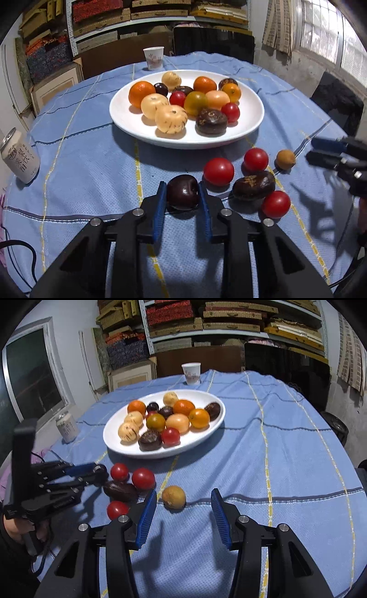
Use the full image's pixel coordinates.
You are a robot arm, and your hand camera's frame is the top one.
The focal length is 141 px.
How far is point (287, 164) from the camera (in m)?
0.14
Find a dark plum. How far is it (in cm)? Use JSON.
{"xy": [183, 192], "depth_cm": 11.2}
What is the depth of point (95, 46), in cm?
82.4
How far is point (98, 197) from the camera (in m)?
0.13
